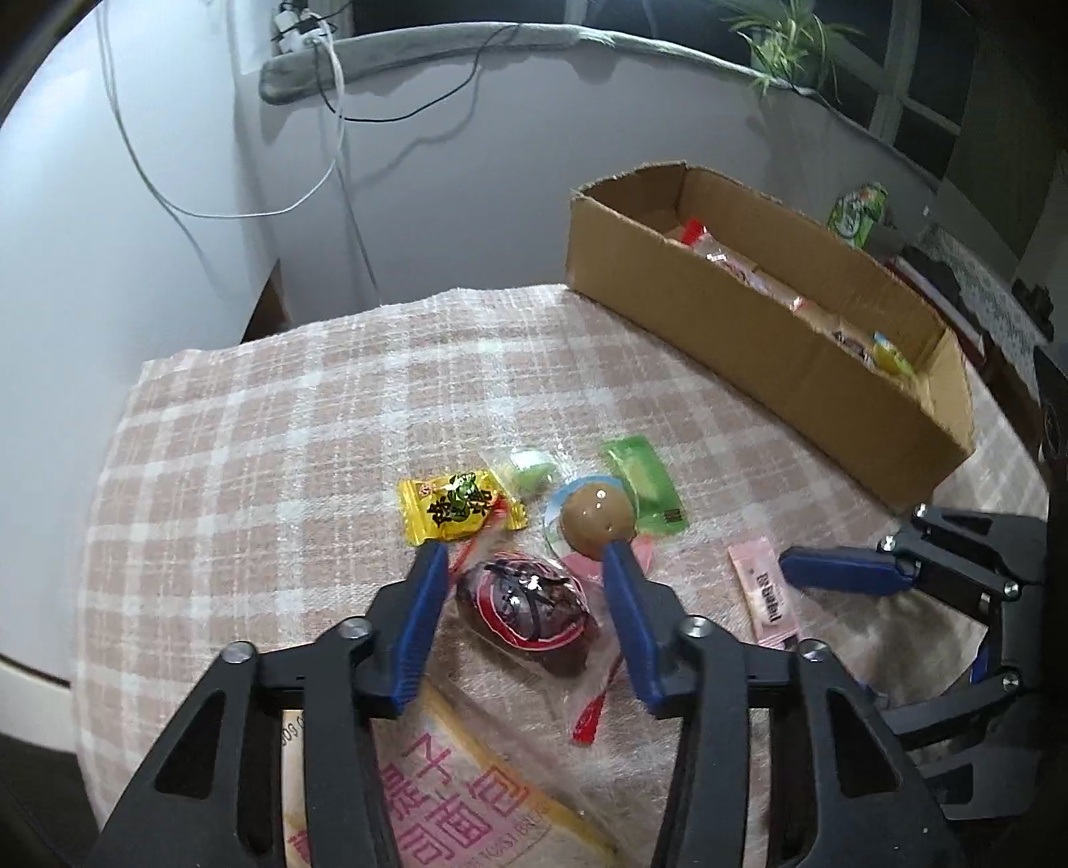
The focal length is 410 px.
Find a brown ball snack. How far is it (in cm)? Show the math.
Position in the image: (599, 513)
Opposite edges: (566, 540), (627, 497)
Apparent size = √((627 - 566)² + (540 - 497)²) = 75 px
Physical size ≈ 2.7 cm
Distance from the camera = focal length · physical size / apparent size = 410 · 2.7 / 75 = 14.8 cm
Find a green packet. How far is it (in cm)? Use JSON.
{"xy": [632, 459], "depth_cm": 16.3}
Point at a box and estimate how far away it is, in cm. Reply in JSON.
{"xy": [876, 420], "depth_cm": 13.9}
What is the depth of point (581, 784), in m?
0.10
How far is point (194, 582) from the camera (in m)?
0.13
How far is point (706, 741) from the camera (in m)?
0.05
